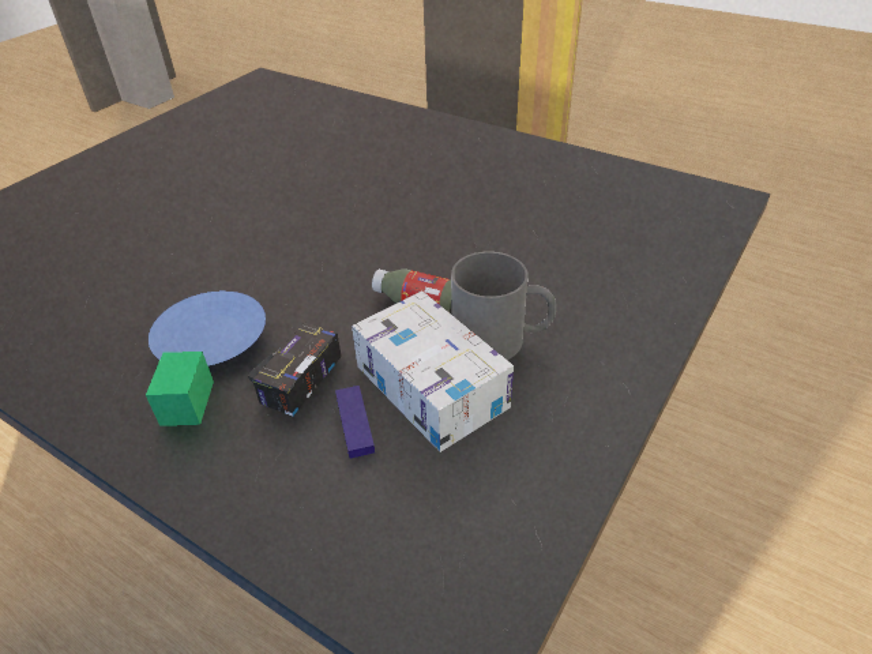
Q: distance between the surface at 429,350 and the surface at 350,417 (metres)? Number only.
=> 0.114
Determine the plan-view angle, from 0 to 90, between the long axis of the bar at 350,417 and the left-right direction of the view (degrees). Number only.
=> 75
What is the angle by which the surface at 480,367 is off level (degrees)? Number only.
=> 0
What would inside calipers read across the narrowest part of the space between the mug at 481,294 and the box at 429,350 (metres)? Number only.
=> 0.010
